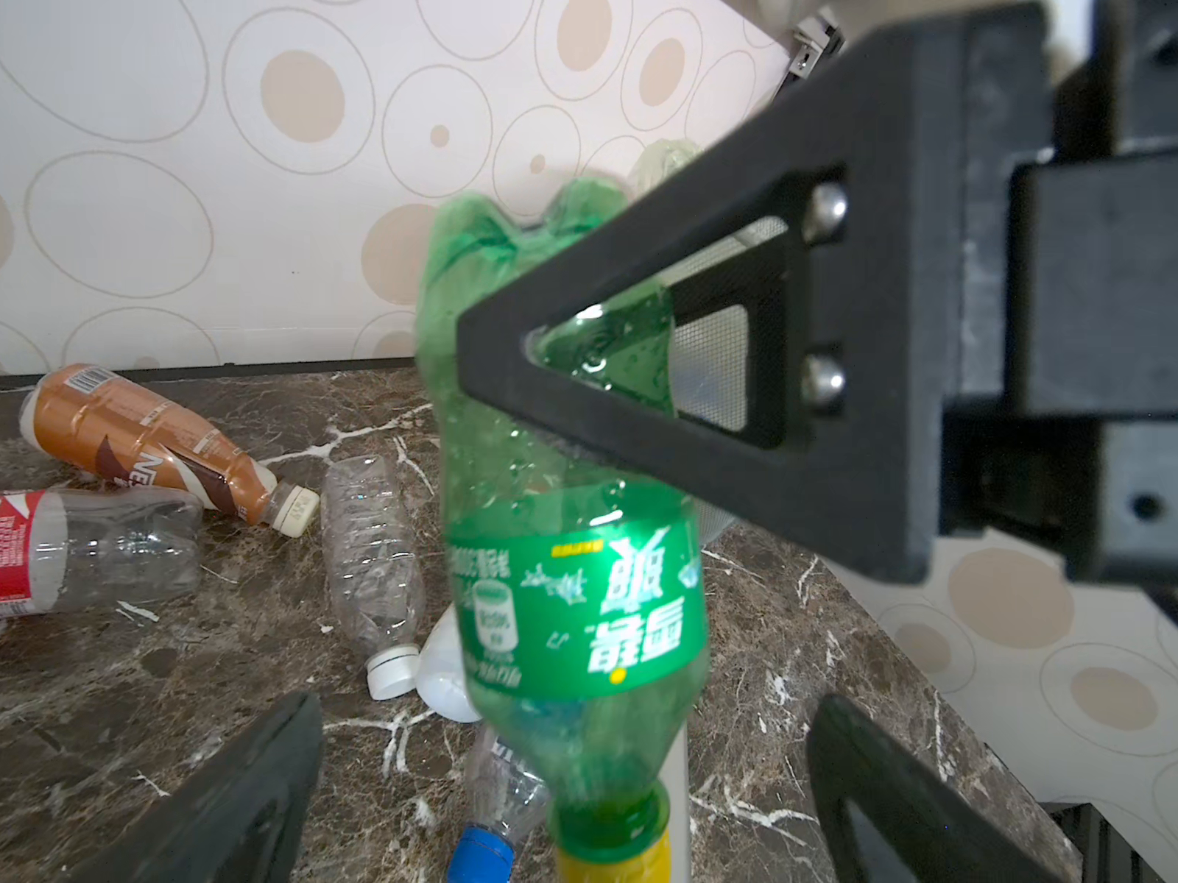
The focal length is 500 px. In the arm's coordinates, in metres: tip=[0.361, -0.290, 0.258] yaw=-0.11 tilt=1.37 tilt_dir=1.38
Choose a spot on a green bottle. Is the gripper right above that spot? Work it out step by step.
Green bottle: pixel (591, 577)
Spot straight below the gripper: below the image
Gap right in the image: about -0.001 m
Gap up in the image: about 0.019 m
Image right, in the arm's axes = (cos(yaw), sin(yaw)) = (cos(-0.11), sin(-0.11)) = (0.994, -0.110)
Image up, in the arm's axes = (-sin(yaw), cos(yaw)) = (0.110, 0.994)
Move = gap right * image right + gap up * image up = -0.001 * (0.994, -0.110) + 0.019 * (0.110, 0.994) = (0.001, 0.019) m
Target = tip + move = (0.361, -0.290) + (0.001, 0.019) = (0.362, -0.271) m
Distance to move = sqrt(0.001^2 + 0.019^2) = 0.019 m
Lined up (within 0.02 m)? 0.019 < 0.02, so yes
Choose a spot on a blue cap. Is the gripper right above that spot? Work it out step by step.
Blue cap: pixel (483, 856)
Spot straight below the gripper: below the image
Gap right in the image: about 0.046 m
Gap up in the image: about 0.028 m
Image right, in the arm's axes = (cos(yaw), sin(yaw)) = (cos(-0.11), sin(-0.11)) = (0.994, -0.110)
Image up, in the arm's axes = (-sin(yaw), cos(yaw)) = (0.110, 0.994)
Move = gap right * image right + gap up * image up = 0.046 * (0.994, -0.110) + 0.028 * (0.110, 0.994) = (0.049, 0.023) m
Target = tip + move = (0.361, -0.290) + (0.049, 0.023) = (0.410, -0.267) m
Distance to move = sqrt(0.049^2 + 0.023^2) = 0.054 m
Lined up (within 0.02 m)? 0.054 >= 0.02, so no
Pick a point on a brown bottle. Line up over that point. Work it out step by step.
Brown bottle: pixel (100, 421)
Spot straight below the gripper: below the image
Gap right in the image: about -0.223 m
Gap up in the image: about 0.201 m
Image right, in the arm's axes = (cos(yaw), sin(yaw)) = (cos(-0.11), sin(-0.11)) = (0.994, -0.110)
Image up, in the arm's axes = (-sin(yaw), cos(yaw)) = (0.110, 0.994)
Move = gap right * image right + gap up * image up = -0.223 * (0.994, -0.110) + 0.201 * (0.110, 0.994) = (-0.200, 0.224) m
Target = tip + move = (0.361, -0.290) + (-0.200, 0.224) = (0.161, -0.066) m
Distance to move = sqrt((-0.200)^2 + 0.224^2) = 0.300 m
Lined up before the move (within 0.02 m)? 0.300 >= 0.02, so no
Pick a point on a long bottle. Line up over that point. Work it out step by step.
Long bottle: pixel (71, 565)
Spot straight below the gripper: below the image
Gap right in the image: about -0.188 m
Gap up in the image: about 0.120 m
Image right, in the arm's axes = (cos(yaw), sin(yaw)) = (cos(-0.11), sin(-0.11)) = (0.994, -0.110)
Image up, in the arm's axes = (-sin(yaw), cos(yaw)) = (0.110, 0.994)
Move = gap right * image right + gap up * image up = -0.188 * (0.994, -0.110) + 0.120 * (0.110, 0.994) = (-0.174, 0.140) m
Target = tip + move = (0.361, -0.290) + (-0.174, 0.140) = (0.187, -0.150) m
Distance to move = sqrt((-0.174)^2 + 0.140^2) = 0.223 m
Lined up before the move (within 0.02 m)? 0.223 >= 0.02, so no
